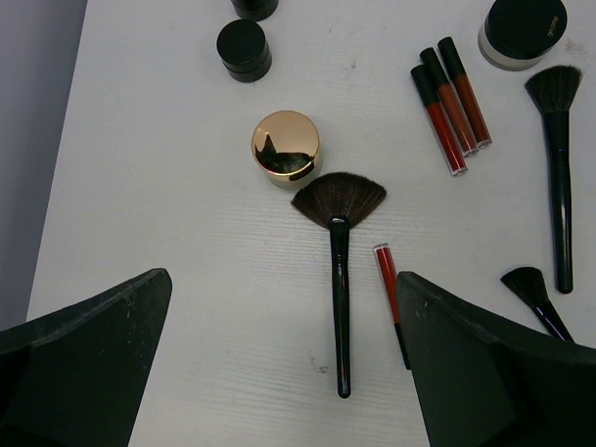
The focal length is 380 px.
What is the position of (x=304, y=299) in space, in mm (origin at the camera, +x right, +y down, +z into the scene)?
(6, 65, 326)

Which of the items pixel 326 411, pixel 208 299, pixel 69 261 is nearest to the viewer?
pixel 326 411

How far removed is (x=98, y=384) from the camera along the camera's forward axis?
0.096m

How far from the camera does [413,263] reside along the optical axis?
321 millimetres

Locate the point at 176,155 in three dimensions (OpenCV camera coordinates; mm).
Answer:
(-115, -65, 363)

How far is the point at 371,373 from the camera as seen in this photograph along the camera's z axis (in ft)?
1.015

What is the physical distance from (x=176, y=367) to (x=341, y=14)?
1.179 feet

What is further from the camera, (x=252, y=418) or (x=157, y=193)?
(x=157, y=193)

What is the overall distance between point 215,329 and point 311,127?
189mm

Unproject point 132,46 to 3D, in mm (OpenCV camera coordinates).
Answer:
(-168, -180, 390)

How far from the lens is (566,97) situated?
12.55 inches

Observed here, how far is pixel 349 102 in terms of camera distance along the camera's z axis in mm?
352

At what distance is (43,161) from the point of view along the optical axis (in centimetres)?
39.3

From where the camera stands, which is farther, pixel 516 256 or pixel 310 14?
pixel 310 14

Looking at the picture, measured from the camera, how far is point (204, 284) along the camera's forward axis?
339 mm

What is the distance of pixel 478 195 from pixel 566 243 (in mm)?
76

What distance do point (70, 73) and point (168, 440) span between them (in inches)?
15.23

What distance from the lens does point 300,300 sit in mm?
326

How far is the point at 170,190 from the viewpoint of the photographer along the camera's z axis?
358mm

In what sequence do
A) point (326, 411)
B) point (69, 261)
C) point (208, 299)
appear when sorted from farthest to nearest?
point (69, 261)
point (208, 299)
point (326, 411)

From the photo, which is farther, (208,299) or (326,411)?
(208,299)

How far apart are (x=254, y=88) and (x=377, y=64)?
0.116m

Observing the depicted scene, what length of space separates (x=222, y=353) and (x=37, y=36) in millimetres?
370
